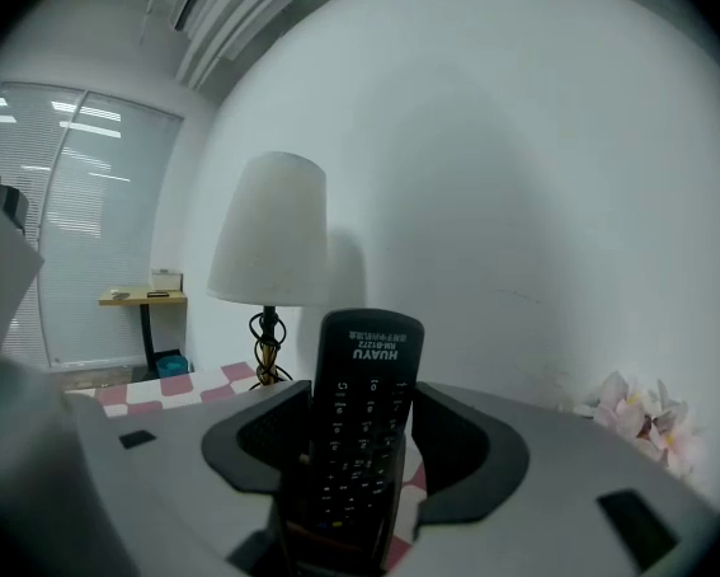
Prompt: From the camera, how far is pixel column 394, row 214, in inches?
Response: Roughly 10.2 inches.

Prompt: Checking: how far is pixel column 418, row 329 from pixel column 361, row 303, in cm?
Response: I'd say 18.8 centimetres.

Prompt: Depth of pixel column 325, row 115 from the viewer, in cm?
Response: Roughly 34.2 centimetres from the viewpoint.

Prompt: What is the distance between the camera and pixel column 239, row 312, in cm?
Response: The camera is 51.4 centimetres from pixel column 239, row 312.

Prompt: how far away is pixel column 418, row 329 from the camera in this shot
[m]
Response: 0.103 metres from the camera.

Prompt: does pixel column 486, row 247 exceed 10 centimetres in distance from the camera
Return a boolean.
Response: True

